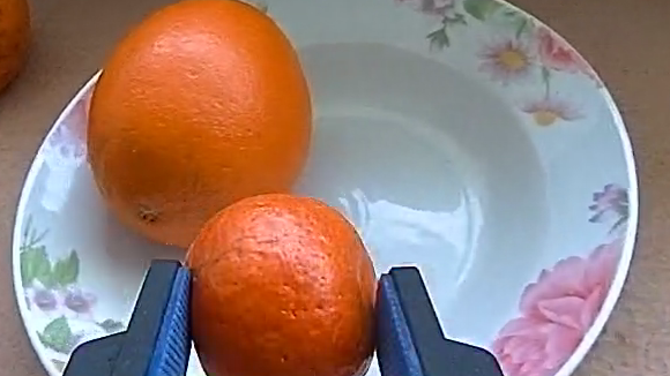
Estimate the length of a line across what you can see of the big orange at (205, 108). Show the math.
Physical size ≈ 6.6 cm
Edge pixels: (91, 171), (298, 58)
Apparent size = √((298 - 91)² + (171 - 58)²) = 236 px
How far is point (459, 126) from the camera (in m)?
0.221
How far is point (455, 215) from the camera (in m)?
0.205
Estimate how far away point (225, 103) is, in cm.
18.0
